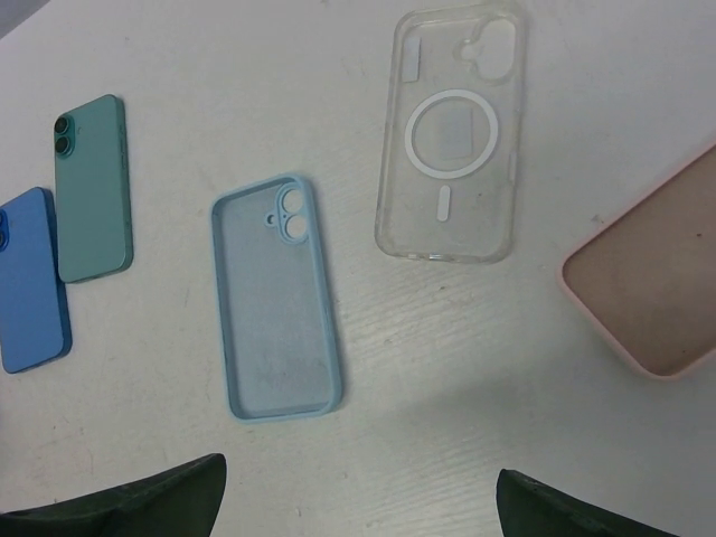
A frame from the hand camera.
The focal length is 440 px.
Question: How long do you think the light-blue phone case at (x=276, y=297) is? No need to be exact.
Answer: approximately 0.14 meters

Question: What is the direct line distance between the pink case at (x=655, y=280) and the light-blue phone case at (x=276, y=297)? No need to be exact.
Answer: approximately 0.20 meters

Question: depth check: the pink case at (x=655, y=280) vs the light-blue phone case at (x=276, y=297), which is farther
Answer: the light-blue phone case

